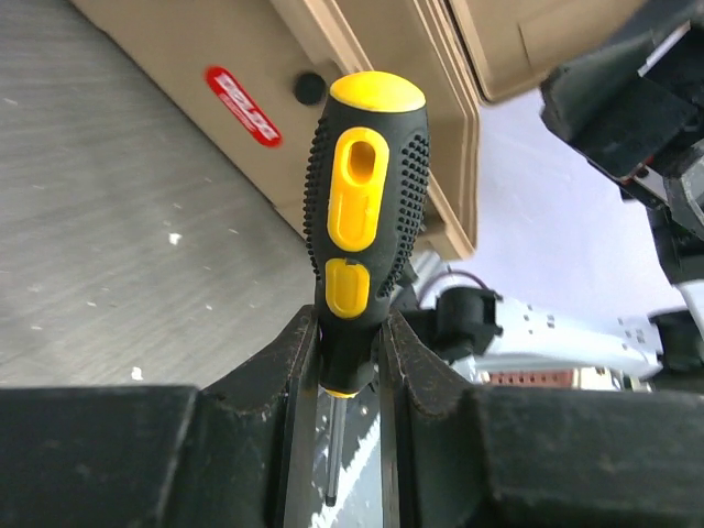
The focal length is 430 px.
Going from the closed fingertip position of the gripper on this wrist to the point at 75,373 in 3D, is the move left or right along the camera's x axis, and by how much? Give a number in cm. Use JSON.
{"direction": "left", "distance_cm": 16.8}

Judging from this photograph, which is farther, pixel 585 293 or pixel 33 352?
pixel 585 293

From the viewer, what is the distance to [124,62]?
0.326 meters

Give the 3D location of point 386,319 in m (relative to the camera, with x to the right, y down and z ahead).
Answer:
(0.010, 0.016, 0.127)

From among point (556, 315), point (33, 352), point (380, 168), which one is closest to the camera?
point (380, 168)

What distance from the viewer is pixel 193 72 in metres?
0.315

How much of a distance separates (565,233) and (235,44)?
66.5 centimetres

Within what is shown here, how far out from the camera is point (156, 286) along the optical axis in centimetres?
31.9

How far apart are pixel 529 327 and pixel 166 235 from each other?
1.350 ft

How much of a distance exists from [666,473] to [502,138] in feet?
2.579

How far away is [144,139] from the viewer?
0.330 m

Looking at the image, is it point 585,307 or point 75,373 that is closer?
point 75,373

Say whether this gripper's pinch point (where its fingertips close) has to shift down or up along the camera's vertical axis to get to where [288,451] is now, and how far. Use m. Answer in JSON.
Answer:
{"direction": "down", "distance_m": 0.019}

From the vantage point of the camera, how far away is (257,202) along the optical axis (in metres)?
0.429

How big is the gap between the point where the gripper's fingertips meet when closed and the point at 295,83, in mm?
213

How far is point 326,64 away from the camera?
27.5 cm

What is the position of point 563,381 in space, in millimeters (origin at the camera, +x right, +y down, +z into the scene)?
(438, 239, 887)

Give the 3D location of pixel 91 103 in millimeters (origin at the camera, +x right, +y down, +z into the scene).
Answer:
(-182, -114, 299)

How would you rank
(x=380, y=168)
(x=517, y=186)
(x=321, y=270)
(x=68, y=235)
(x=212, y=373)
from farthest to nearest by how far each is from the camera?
(x=517, y=186) → (x=212, y=373) → (x=68, y=235) → (x=321, y=270) → (x=380, y=168)

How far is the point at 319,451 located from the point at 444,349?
0.194 meters

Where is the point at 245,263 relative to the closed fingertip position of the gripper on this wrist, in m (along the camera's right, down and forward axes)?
(-0.097, -0.019, 0.252)

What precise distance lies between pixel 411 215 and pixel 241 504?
6.9 cm

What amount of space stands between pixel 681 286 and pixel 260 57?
39.6 cm

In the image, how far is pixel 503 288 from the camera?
0.852m

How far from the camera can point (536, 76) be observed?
1.729 feet

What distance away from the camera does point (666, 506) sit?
3.0 centimetres
